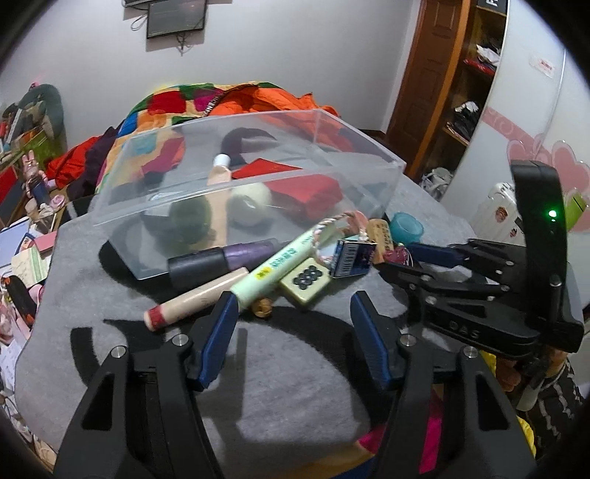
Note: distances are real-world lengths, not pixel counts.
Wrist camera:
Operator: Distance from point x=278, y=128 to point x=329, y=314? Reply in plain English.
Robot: The segment joining point x=329, y=314 and point x=278, y=128 has a length of 23.8 cm.
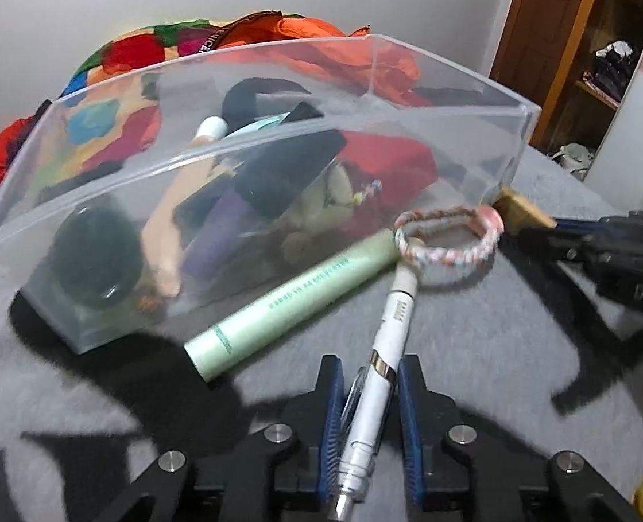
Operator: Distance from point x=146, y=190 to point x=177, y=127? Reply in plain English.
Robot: The segment joining point x=177, y=127 and point x=146, y=190 has a length of 15.7 cm.
